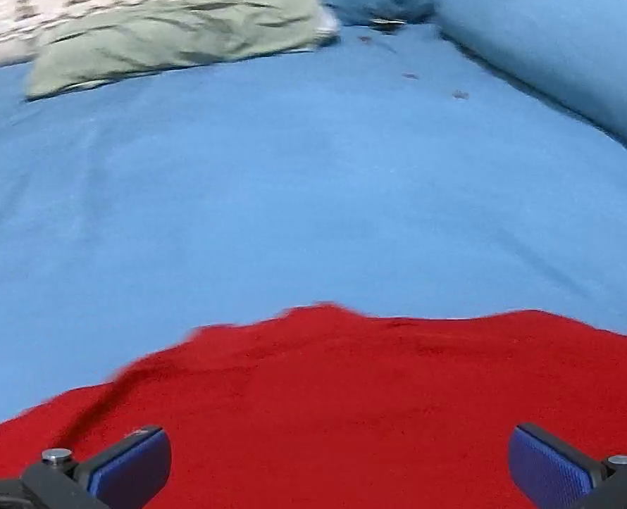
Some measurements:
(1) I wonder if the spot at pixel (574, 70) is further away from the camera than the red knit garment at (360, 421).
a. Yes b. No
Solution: a
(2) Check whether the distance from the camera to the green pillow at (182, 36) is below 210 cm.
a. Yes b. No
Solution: a
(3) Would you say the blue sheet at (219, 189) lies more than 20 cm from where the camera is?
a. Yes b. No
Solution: a
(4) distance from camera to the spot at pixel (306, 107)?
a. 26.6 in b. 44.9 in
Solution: a
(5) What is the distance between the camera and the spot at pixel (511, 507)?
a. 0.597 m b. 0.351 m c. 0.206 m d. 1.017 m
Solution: c
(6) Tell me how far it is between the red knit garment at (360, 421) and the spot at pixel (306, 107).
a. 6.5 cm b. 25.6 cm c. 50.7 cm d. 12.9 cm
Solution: c
